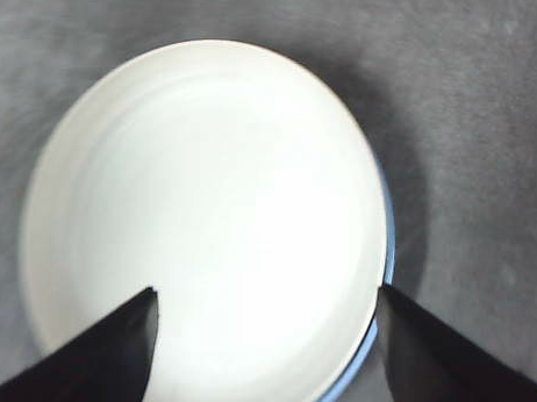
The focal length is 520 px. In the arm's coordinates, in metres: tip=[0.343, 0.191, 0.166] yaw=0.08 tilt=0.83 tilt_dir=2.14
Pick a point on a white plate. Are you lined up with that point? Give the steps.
White plate: pixel (210, 178)
Spot straight below the gripper: (405, 333)
Offset right in the picture ≈ -0.097 m
Offset up in the picture ≈ 0.083 m
Picture right, in the arm's axes = (cos(yaw), sin(yaw)) = (cos(0.08), sin(0.08)) = (0.997, 0.080)
Picture up, in the arm's axes = (-sin(yaw), cos(yaw)) = (-0.080, 0.997)
Move = offset right * picture right + offset up * picture up = -0.097 * (0.997, 0.080) + 0.083 * (-0.080, 0.997) = (-0.103, 0.075) m
New position = tip + move = (0.343, 0.191) + (-0.103, 0.075) = (0.240, 0.266) m
Distance to move = sqrt((-0.103)^2 + 0.075^2) = 0.127 m
Lined up (within 0.02 m)? 0.127 >= 0.02, so no
